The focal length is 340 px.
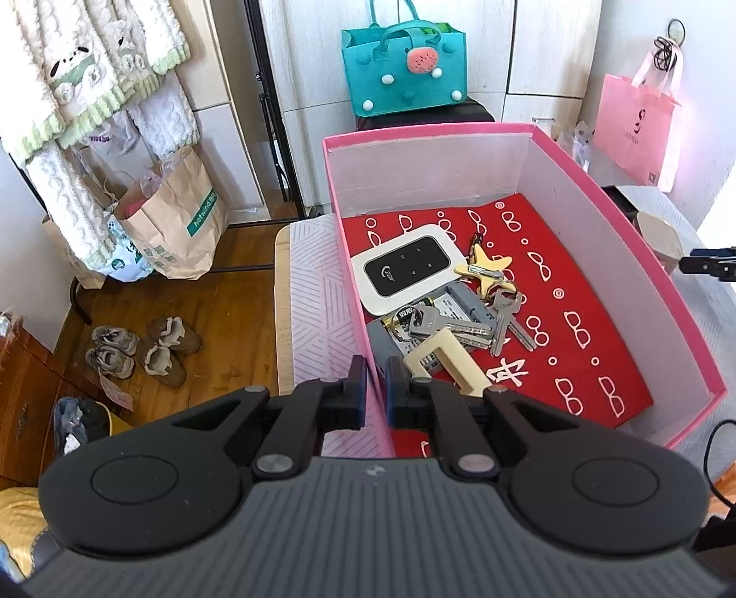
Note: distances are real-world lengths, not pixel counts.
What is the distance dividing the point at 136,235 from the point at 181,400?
1.716 ft

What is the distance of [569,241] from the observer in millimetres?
276

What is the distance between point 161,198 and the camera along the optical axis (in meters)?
0.793

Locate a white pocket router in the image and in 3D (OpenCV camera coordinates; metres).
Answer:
[403, 265], at (0.027, -0.017, 0.290)

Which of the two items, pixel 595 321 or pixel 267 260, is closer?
pixel 595 321

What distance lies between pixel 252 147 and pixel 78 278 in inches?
33.89

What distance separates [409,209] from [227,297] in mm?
979

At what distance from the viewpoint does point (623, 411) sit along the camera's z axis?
0.188 m

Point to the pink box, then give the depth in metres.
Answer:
(621, 219), 0.203 metres

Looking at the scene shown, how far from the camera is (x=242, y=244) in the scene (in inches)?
50.47

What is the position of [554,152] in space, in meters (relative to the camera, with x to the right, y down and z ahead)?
(0.167, -0.120, 0.264)

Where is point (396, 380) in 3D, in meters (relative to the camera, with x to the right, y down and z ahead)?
(0.008, 0.031, 0.108)

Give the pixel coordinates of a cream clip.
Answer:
[449,361]

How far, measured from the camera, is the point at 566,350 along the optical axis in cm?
23.1

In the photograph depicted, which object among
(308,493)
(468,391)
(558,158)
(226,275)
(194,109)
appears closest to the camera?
(308,493)

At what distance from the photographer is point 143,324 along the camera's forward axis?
1083 mm

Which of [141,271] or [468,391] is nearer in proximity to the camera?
[468,391]

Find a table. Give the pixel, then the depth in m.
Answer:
[313,285], 0.305 m

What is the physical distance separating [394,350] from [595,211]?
7.76 inches

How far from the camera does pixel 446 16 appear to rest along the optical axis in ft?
2.364

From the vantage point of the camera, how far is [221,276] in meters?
1.202

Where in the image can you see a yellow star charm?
(483, 269)
